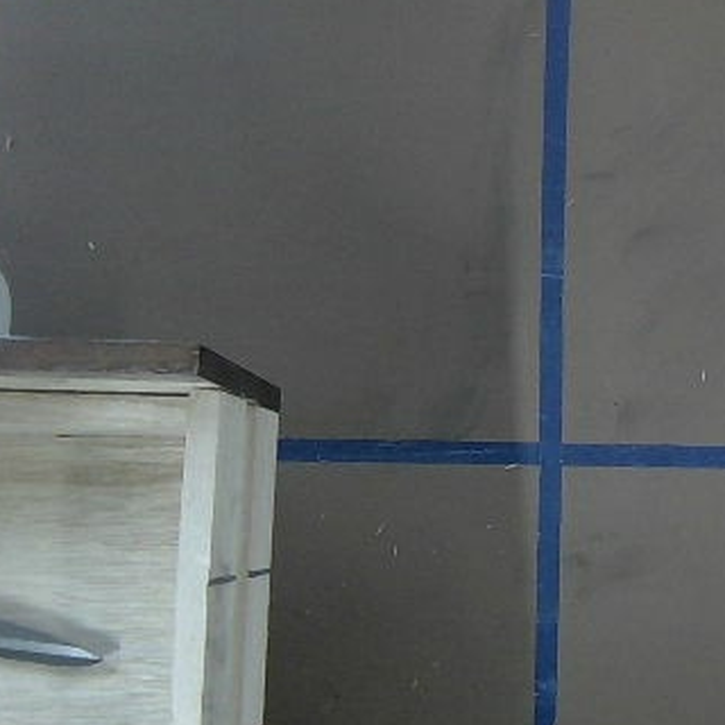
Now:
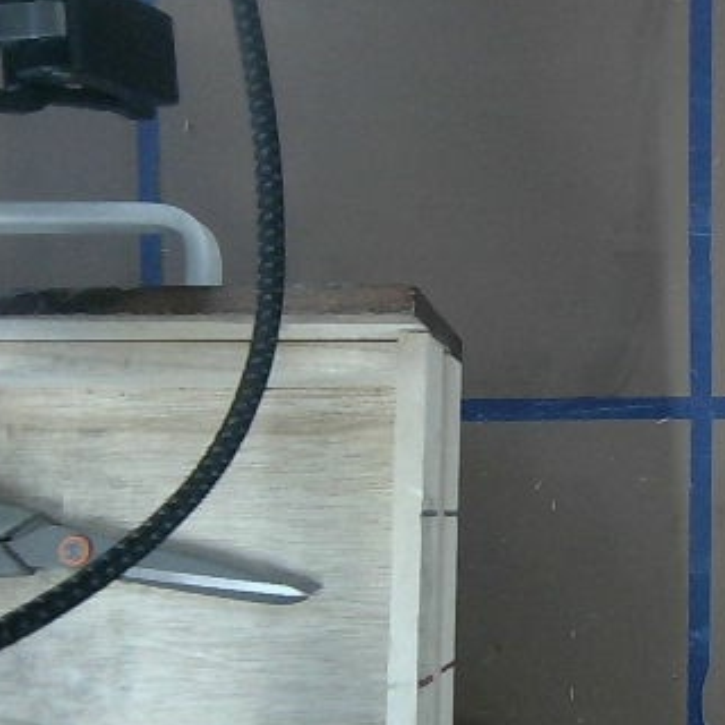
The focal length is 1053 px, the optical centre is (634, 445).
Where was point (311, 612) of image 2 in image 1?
[107, 675]
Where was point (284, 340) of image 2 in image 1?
[71, 391]
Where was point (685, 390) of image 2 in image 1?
[534, 436]
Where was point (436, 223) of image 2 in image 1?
[278, 256]
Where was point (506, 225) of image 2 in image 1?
[352, 261]
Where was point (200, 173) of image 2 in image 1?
[27, 195]
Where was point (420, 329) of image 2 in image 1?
[210, 387]
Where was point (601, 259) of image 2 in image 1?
[450, 299]
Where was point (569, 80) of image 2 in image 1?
[420, 114]
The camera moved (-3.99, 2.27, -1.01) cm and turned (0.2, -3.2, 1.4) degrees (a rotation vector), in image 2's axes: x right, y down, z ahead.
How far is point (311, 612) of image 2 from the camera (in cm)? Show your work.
Match in image 1: (107, 675)
Lens distortion: small
Without the rotation = (107, 675) rotated by (-0.2, 3.2, -1.4) degrees = (184, 685)
Disparity in x = 184 - 311 = -127 px
Pixels from centre = 184 - 634 = -450 px
Depth = (focal length * move right - pixels from centre * move ahead) / disparity = (1053 * (-3.99) - (-450) * (-1.01)) / (-127) = (-4201.47 - 454.5) / (-127) = -4655.97 / (-127) = 36.7 cm
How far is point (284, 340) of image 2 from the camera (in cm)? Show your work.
Match in image 1: (71, 391)
Lens distortion: small
Without the rotation = (71, 391) rotated by (-0.2, 3.2, -1.4) degrees = (144, 409)
Disparity in x = 144 - 284 = -140 px
Pixels from centre = 144 - 634 = -490 px
Depth = (focal length * move right - pixels from centre * move ahead) / disparity = (1053 * (-3.99) - (-490) * (-1.01)) / (-140) = (-4201.47 - 494.9) / (-140) = -4696.37 / (-140) = 33.5 cm
